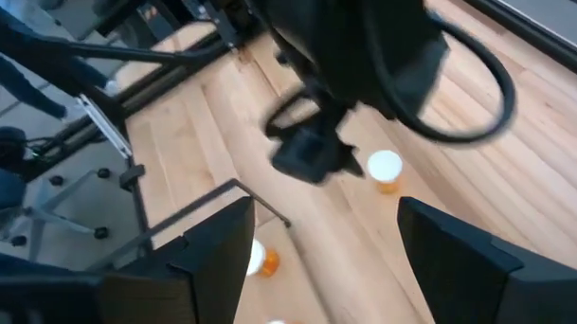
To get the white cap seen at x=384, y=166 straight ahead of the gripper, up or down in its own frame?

Down

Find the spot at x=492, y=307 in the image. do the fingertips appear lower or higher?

Higher

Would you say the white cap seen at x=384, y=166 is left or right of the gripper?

Right

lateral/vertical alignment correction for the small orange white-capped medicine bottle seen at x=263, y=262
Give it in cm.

Left 5.7 cm / down 20.7 cm

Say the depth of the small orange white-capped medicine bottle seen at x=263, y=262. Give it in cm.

38.8 cm

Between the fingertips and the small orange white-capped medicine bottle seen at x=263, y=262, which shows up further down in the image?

The small orange white-capped medicine bottle seen at x=263, y=262

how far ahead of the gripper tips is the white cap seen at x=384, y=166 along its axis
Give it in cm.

28.3 cm

